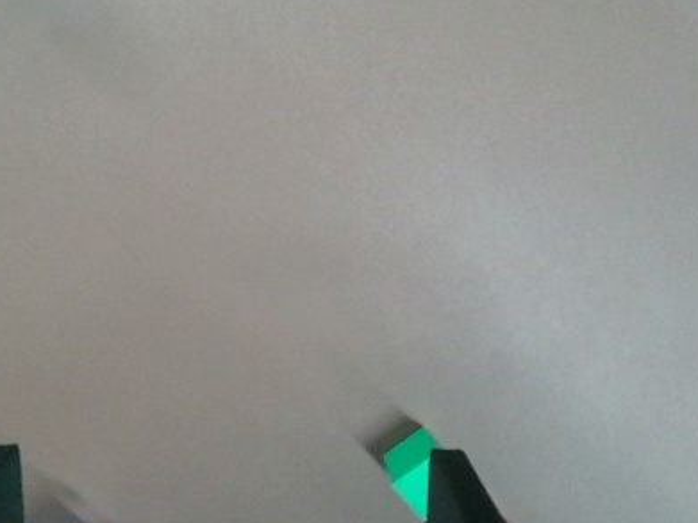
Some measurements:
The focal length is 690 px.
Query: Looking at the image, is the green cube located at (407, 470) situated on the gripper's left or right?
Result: Relative to the gripper, the green cube located at (407, 470) is on the right.
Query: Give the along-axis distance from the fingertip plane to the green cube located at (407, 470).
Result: Ignoring sideways offset, the green cube located at (407, 470) is ahead of the fingertips along the approach axis by 23.4 cm.
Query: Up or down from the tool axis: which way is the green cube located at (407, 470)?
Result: In the gripper's own frame, the vertical direction toward the green cube located at (407, 470) is down.
